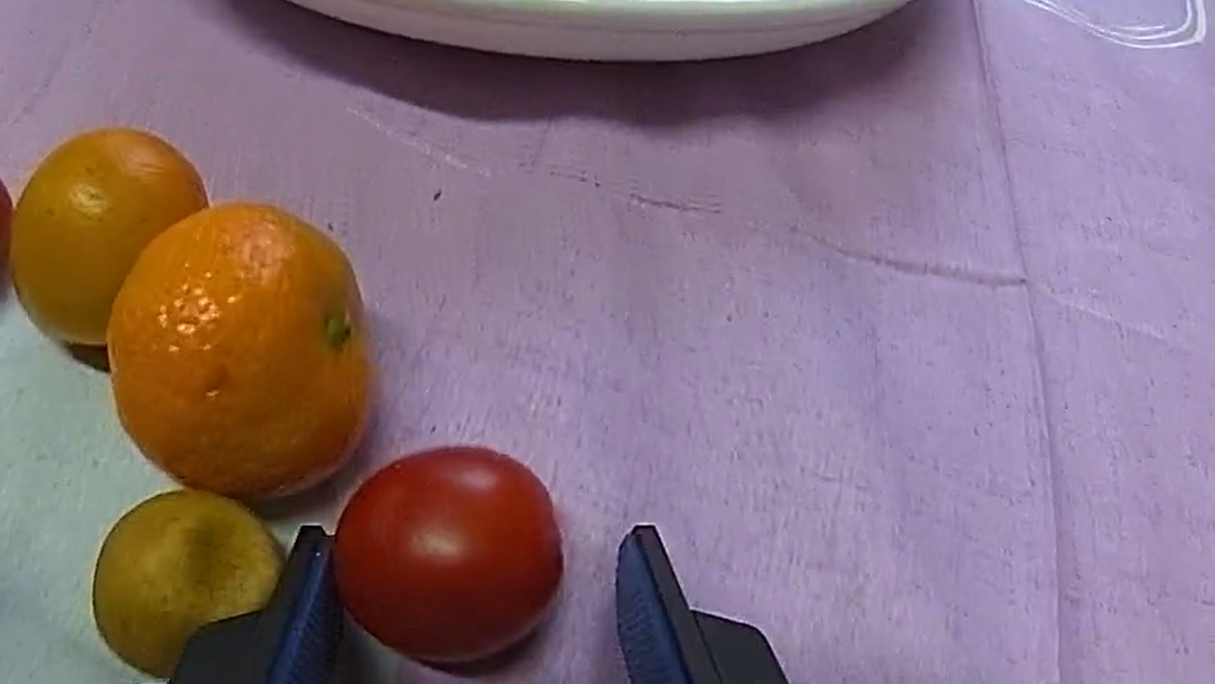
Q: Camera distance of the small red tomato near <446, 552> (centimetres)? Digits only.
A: 10.5
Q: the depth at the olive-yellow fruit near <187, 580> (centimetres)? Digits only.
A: 10.2
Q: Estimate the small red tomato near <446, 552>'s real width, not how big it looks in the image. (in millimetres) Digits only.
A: 30
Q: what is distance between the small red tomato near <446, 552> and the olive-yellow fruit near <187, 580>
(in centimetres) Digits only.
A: 3.3
